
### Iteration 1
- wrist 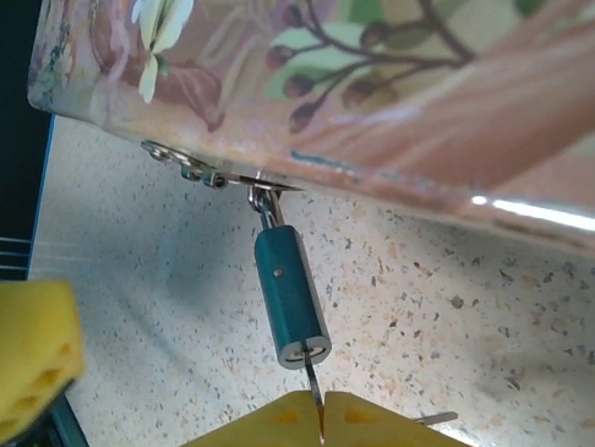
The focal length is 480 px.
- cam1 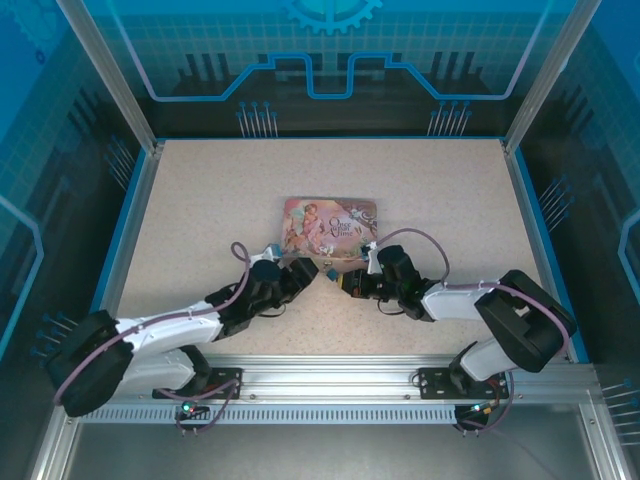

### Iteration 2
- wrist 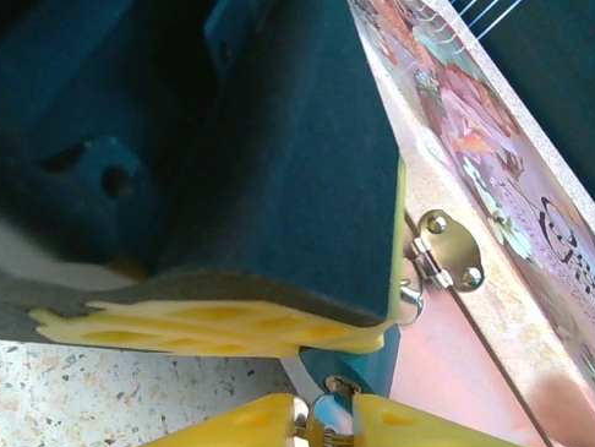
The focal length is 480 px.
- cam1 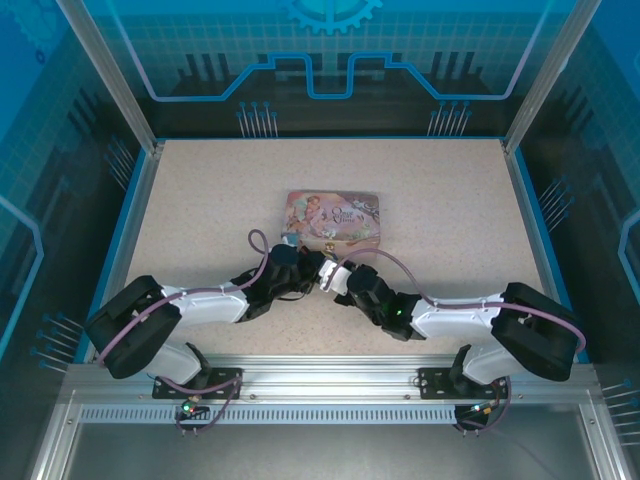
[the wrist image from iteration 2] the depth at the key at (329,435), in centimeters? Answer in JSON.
{"answer_cm": 9.2}
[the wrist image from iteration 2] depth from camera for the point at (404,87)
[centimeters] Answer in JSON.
{"answer_cm": 13.9}
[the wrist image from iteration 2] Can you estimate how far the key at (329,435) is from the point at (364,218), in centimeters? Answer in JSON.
{"answer_cm": 5.0}
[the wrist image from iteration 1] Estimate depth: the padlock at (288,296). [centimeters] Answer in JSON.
{"answer_cm": 9.2}
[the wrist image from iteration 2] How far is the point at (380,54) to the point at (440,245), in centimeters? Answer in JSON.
{"answer_cm": 5.8}
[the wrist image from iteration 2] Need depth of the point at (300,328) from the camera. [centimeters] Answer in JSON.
{"answer_cm": 7.4}
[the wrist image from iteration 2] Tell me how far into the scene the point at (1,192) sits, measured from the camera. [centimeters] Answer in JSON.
{"answer_cm": 3.1}
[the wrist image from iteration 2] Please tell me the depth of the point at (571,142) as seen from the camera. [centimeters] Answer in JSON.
{"answer_cm": 53.1}
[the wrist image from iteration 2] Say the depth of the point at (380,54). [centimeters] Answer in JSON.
{"answer_cm": 13.9}
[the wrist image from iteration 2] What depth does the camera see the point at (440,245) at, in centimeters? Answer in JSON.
{"answer_cm": 12.2}
